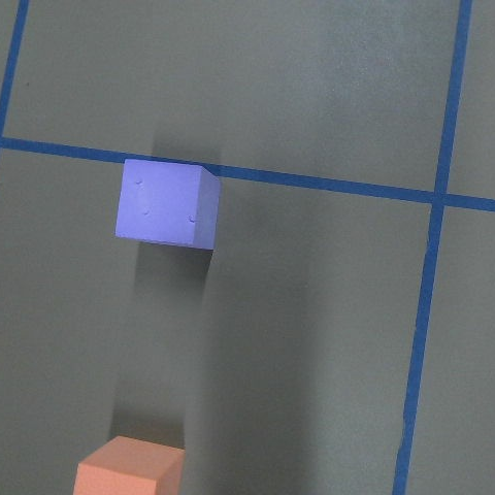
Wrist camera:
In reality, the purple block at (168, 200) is 7.8cm wide.
